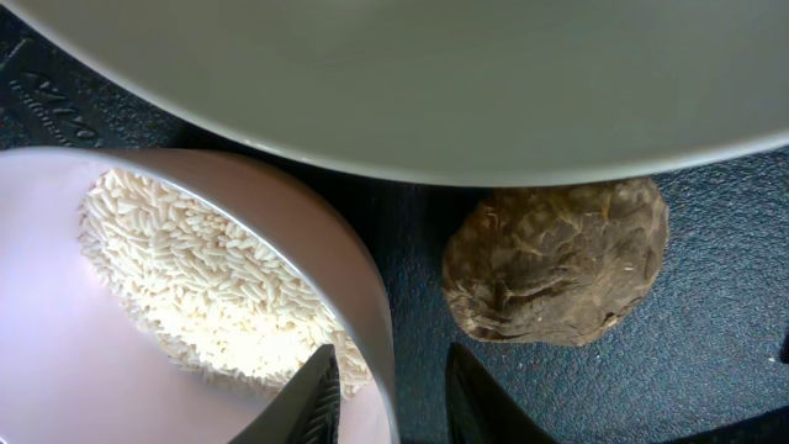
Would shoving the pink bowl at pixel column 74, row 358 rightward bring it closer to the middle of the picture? Yes
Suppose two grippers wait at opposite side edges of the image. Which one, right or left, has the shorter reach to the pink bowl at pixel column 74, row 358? Left
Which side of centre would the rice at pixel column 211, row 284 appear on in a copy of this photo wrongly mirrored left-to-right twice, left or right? Left
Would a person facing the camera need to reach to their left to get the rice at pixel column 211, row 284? No
